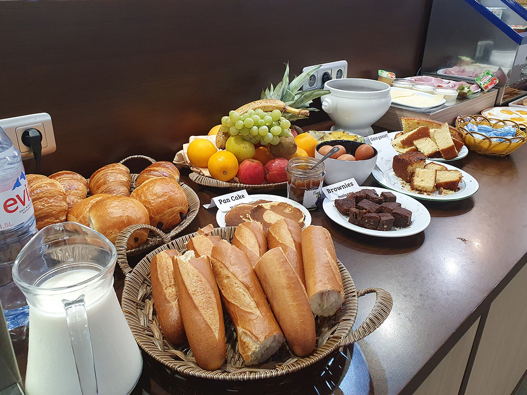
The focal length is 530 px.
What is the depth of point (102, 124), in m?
1.24
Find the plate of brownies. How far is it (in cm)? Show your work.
Pixel: (379, 213)
Opposite edges: (322, 206), (429, 218)
Span in pixels = √((429 − 322)² + (218 − 206)²) = 108 px
Physical span ≈ 22.4 cm
Depth = focal length × physical span / span in pixels = 530 × 22.4 / 108 = 109.9 cm
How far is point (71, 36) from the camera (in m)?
1.11
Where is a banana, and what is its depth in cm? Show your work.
Pixel: (271, 106)
Opposite edges: (236, 109), (308, 111)
Span in pixels = √((308 − 236)² + (111 − 109)²) = 72 px
Physical span ≈ 18.6 cm
Depth = focal length × physical span / span in pixels = 530 × 18.6 / 72 = 136.9 cm
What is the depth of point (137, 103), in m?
1.28
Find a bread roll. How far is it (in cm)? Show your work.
Pixel: (245, 303)
Opposite edges: (221, 240), (266, 358)
Span in pixels = √((266 − 221)² + (358 − 240)²) = 126 px
Physical span ≈ 17.9 cm
Depth = focal length × physical span / span in pixels = 530 × 17.9 / 126 = 75.3 cm
